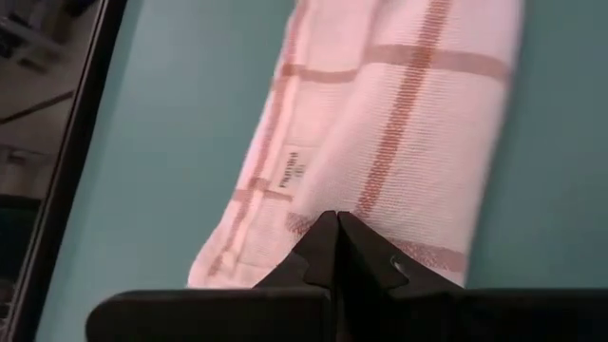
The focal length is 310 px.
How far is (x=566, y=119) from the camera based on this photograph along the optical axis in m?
0.126

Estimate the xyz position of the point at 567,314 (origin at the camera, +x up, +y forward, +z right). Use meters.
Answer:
(-0.017, 0.036, 0.031)

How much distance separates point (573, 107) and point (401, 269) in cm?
11.8

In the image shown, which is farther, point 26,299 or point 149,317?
point 26,299

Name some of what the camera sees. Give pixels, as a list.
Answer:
- towel (399, 142)

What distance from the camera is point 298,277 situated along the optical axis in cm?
6.2

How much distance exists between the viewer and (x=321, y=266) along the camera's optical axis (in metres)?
0.067

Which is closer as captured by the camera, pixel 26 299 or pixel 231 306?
pixel 231 306

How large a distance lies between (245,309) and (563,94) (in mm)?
156

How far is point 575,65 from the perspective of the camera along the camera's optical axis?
0.421 ft

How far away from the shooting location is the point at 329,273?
65 millimetres

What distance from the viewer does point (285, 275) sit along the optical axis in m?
0.064

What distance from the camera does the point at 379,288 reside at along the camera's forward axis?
2.37 inches

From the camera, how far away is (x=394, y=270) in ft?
0.214

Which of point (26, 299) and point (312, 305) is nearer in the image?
point (312, 305)

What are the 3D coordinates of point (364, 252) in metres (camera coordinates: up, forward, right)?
(-0.019, 0.074, 0.014)

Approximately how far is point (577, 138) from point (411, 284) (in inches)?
4.54
